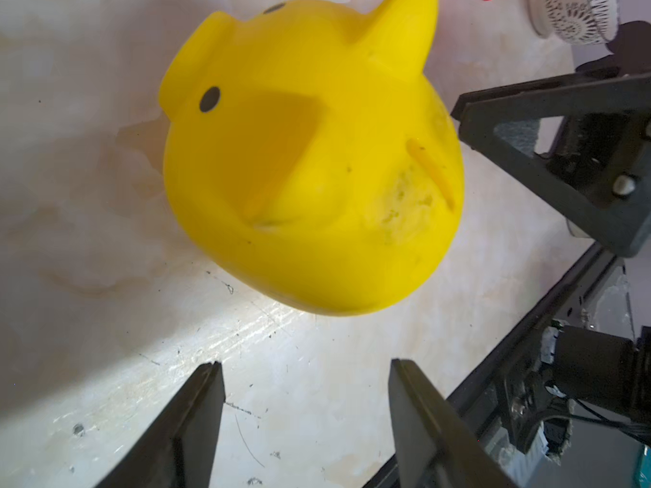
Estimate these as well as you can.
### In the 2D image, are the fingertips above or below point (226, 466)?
above

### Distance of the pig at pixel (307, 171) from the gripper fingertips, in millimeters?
~62 millimeters

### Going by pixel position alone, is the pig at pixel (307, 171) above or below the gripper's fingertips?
above

